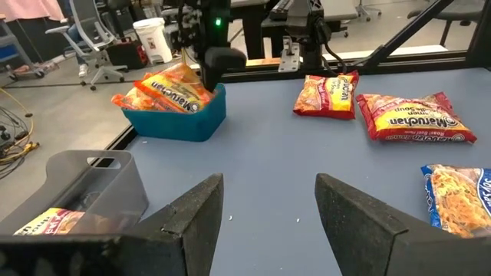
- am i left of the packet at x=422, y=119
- Yep
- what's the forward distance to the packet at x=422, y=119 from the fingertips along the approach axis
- 256 millimetres
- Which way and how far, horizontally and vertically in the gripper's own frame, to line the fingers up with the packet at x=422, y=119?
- Right 247 millimetres and down 40 millimetres
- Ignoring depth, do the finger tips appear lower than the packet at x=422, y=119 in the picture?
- Yep
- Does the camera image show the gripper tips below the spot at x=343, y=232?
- Nope
